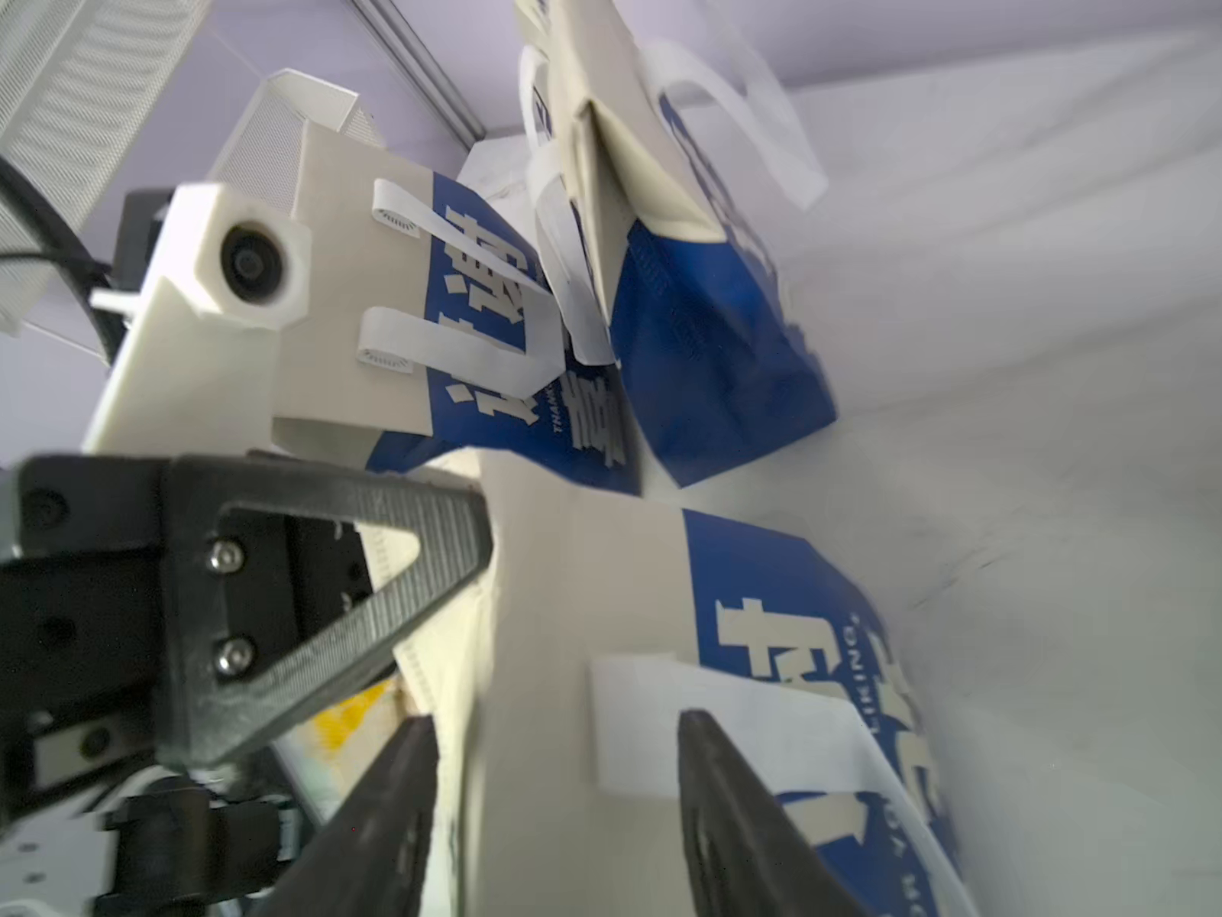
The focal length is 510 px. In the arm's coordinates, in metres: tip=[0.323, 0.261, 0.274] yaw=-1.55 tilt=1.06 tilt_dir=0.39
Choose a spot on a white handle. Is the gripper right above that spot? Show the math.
White handle: pixel (399, 338)
Where the gripper would land: (802, 744)
Error right in the picture ≈ -0.124 m
Error up in the picture ≈ 0.173 m
Picture right, in the arm's axes = (cos(yaw), sin(yaw)) = (cos(-1.55), sin(-1.55)) = (0.021, -1.000)
Picture up, in the arm's axes = (-sin(yaw), cos(yaw)) = (1.000, 0.021)
Move = error right * picture right + error up * picture up = -0.124 * (0.021, -1.000) + 0.173 * (1.000, 0.021) = (0.170, 0.128) m
New position = tip + move = (0.323, 0.261) + (0.170, 0.128) = (0.493, 0.389) m
Distance to move = sqrt(0.170^2 + 0.128^2) = 0.213 m
Lined up (within 0.02 m)? 0.213 >= 0.02, so no
